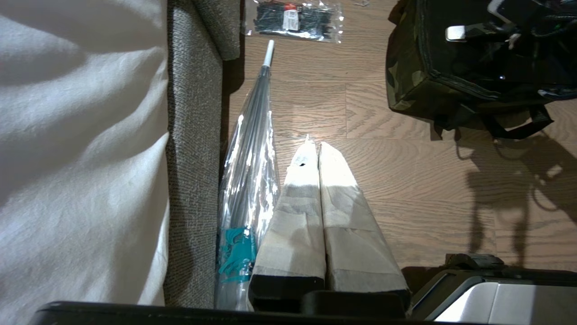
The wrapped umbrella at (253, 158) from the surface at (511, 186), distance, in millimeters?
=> It's about 558 mm.
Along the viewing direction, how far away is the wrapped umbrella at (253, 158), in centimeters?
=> About 59.7 cm from the camera.
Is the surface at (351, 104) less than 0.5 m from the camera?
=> no
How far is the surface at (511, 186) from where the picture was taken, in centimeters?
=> 62.4 cm.
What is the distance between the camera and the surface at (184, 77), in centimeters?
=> Roughly 35.3 cm.
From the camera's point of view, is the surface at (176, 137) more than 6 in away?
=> yes
